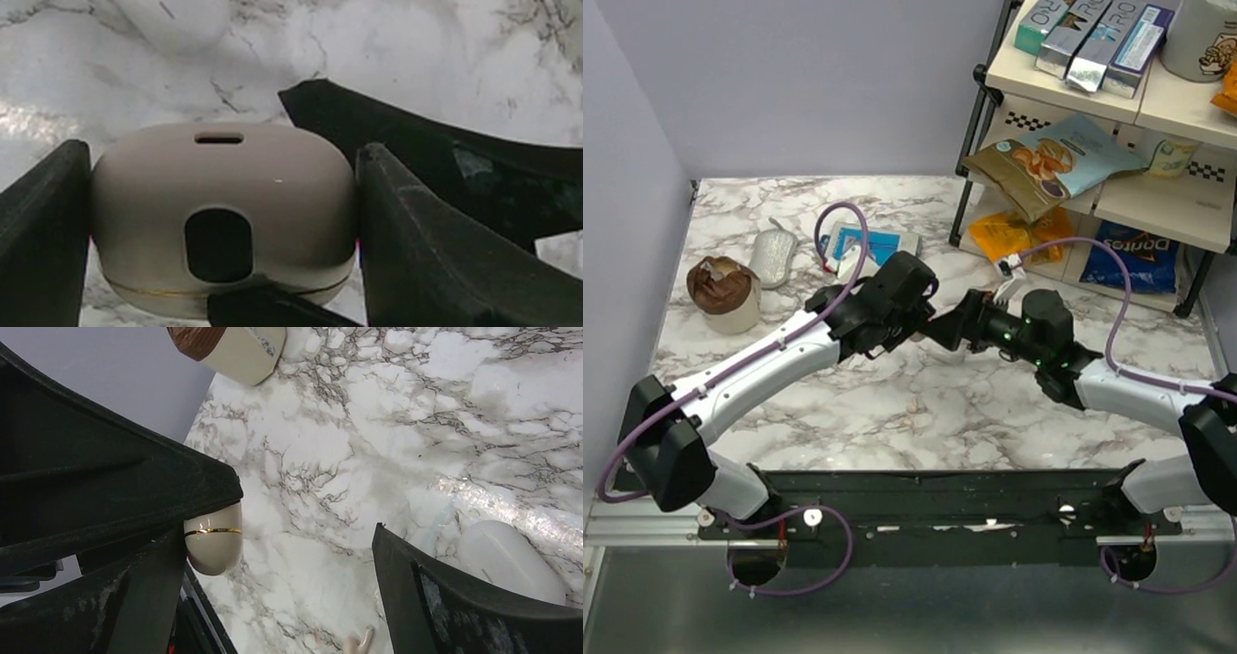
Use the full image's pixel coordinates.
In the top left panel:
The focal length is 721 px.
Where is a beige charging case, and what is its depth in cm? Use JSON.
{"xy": [222, 217], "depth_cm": 13.1}
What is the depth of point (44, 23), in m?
0.294
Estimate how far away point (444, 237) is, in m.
0.095
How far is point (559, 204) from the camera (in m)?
0.211
